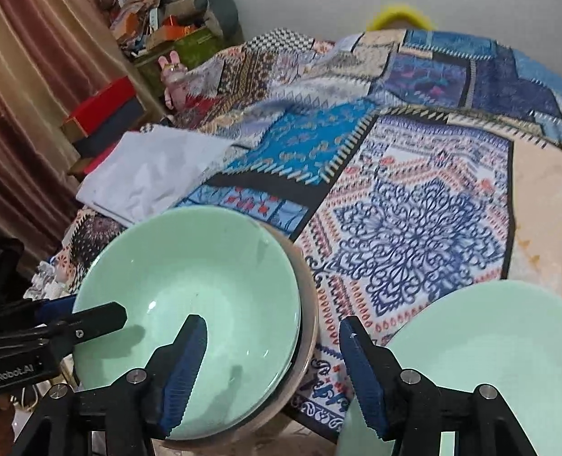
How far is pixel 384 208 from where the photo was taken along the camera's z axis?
228mm

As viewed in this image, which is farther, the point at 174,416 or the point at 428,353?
the point at 428,353

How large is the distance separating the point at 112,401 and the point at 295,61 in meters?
0.91

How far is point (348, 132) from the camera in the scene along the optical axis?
12.11 inches

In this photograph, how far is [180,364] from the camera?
7.9cm

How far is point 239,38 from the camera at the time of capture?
1.40m

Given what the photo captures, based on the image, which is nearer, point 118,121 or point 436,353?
point 436,353

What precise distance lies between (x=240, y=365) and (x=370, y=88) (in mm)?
514

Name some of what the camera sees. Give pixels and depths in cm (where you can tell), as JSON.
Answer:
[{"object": "striped curtain", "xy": [7, 67]}, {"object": "folded white cloth", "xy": [152, 176], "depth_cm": 60.9}, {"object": "pale green plate", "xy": [496, 361], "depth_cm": 11.3}, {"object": "pale green bowl", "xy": [188, 298], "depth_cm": 18.6}]

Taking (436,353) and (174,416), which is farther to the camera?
(436,353)

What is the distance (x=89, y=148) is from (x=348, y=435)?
1.03m

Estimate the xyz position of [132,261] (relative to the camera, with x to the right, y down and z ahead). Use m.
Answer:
(-0.106, 0.022, 0.180)

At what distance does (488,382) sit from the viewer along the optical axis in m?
0.11

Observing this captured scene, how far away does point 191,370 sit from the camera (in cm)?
8.7

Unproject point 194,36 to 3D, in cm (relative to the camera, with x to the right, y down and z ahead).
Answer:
(-44.2, -103.2, 118.0)

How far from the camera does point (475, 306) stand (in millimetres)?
128

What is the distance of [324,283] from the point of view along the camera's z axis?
0.20m

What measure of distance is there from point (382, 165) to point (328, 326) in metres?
0.17
